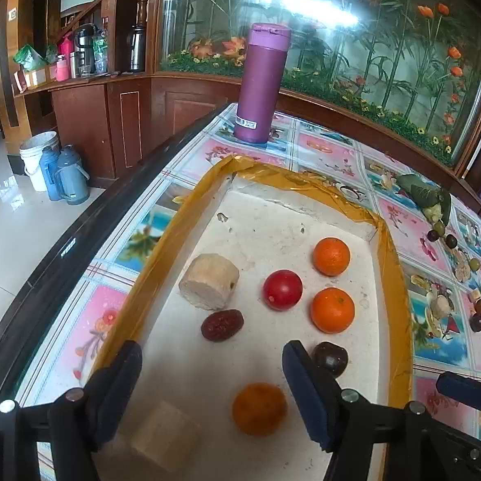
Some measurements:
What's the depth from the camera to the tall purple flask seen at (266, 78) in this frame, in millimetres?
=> Approx. 288 millimetres.
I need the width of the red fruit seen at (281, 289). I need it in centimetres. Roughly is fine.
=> Approx. 3 centimetres.
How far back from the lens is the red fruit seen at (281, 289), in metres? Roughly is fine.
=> Approx. 0.17 metres.
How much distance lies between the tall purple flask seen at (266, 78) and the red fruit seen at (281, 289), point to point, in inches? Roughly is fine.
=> Approx. 13 inches.
